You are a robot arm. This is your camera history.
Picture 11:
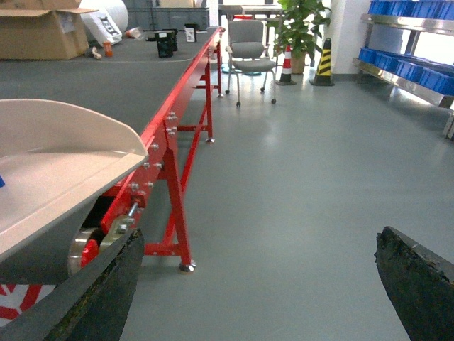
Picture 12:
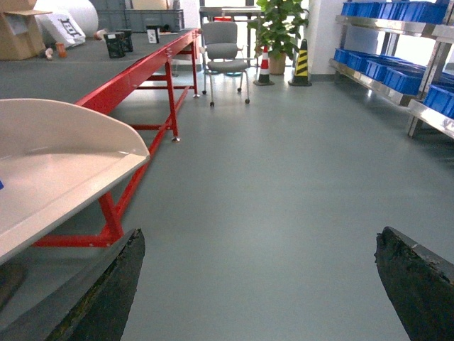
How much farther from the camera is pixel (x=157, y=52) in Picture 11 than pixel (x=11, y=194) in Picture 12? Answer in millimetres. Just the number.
1543
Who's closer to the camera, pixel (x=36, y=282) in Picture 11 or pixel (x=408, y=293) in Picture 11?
pixel (x=408, y=293) in Picture 11
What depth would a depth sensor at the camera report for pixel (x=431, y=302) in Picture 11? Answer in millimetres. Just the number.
74
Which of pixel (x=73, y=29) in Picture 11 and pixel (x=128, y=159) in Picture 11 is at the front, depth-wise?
pixel (x=128, y=159) in Picture 11
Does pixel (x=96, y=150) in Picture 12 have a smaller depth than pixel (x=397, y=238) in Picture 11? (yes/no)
no
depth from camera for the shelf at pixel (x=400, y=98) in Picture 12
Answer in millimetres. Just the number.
2505
